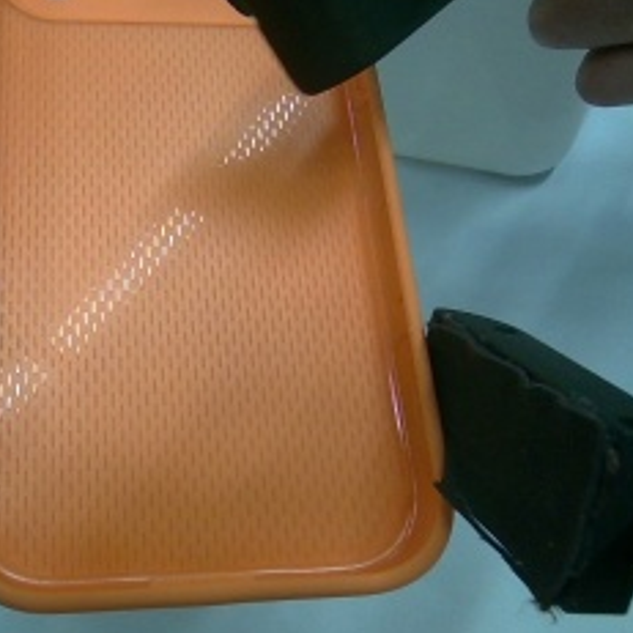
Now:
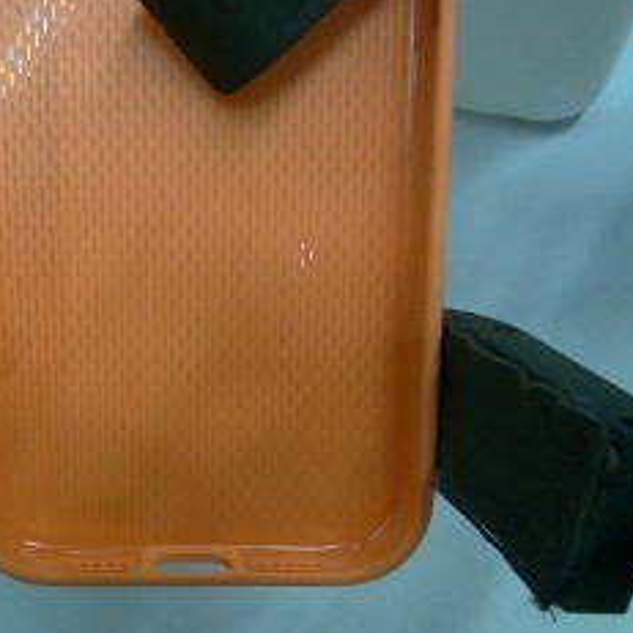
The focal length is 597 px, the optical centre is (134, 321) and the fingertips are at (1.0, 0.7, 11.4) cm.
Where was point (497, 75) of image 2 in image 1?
[470, 134]
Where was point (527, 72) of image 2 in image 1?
[498, 132]
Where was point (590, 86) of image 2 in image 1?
[556, 146]
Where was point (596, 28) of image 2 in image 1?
[557, 97]
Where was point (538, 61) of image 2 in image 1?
[507, 123]
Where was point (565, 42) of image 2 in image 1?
[531, 108]
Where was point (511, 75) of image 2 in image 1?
[483, 134]
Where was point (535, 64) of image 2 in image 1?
[505, 125]
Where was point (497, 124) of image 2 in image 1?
[472, 177]
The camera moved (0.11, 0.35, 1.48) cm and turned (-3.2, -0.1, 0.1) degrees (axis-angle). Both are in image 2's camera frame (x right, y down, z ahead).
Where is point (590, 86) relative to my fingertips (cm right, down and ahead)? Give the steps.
In image 1: (556, 146)
Lens distortion: small
Corrected for the turn = (556, 146) rotated by (3.2, 0.1, -0.1) degrees = (565, 108)
Shift in x = 565 - 590 = -25 px
Pixels from centre = 565 - 134 = 431 px
Depth = (focal length · move right - pixels from centre · move ahead) / shift = (597 · 0.11 - 431 · 1.48) / (-25) = (65.67 - 637.88) / (-25) = -572.21 / (-25) = 22.9 cm
Right of the camera ≈ 17.7 cm
Down from the camera ≈ -9.1 cm
Offset = (right, down, depth) - fingertips = (17.7, -9.1, 22.9) - (1.0, 0.7, 11.4) = (16.7, -9.8, 11.5) cm
Between the fingers? no
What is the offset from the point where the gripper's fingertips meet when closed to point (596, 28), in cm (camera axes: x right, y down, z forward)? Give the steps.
In image 1: (557, 97)
Lens distortion: small
Corrected for the turn = (557, 97) rotated by (3.2, 0.1, -0.1) degrees = (568, 57)
Shift in y = 57 - 28 = 29 px
Pixels from centre = 57 - 321 = -264 px
Depth = (focal length · move down - pixels from centre · move ahead) / shift = (597 · 0.35 - (-264) · 1.48) / 29 = (208.95 - (-390.72)) / 29 = 599.67 / 29 = 20.7 cm
Right of the camera ≈ 16.2 cm
Down from the camera ≈ -10.3 cm
Offset = (right, down, depth) - fingertips = (16.2, -10.3, 20.7) - (1.0, 0.7, 11.4) = (15.2, -11.0, 9.3) cm
Between the fingers? no
